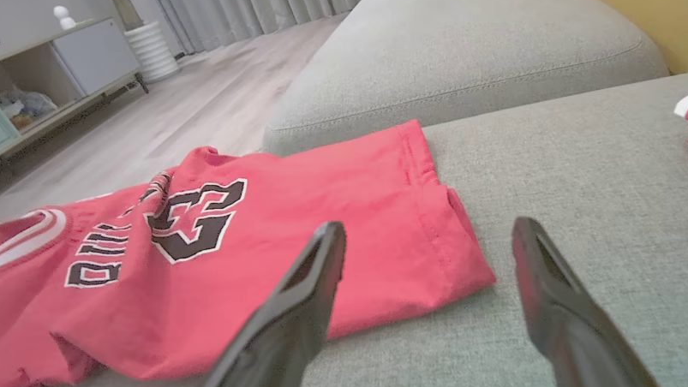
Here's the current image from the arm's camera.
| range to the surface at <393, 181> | 26.0 centimetres |
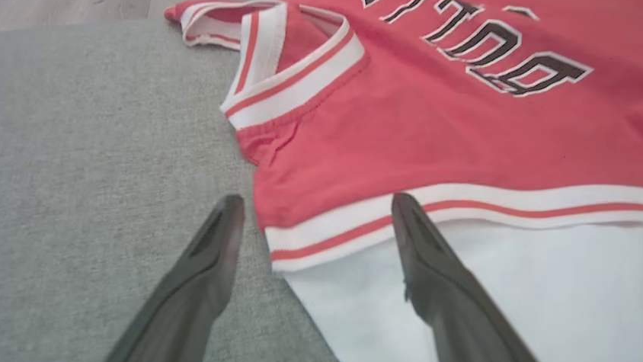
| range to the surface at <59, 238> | 13.6 centimetres |
